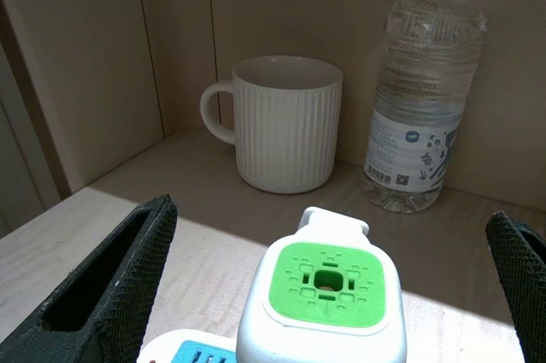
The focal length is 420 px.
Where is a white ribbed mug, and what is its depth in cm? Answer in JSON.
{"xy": [275, 146], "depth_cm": 33.8}
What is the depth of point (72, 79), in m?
0.316
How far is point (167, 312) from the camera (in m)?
0.254
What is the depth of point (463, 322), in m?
0.261
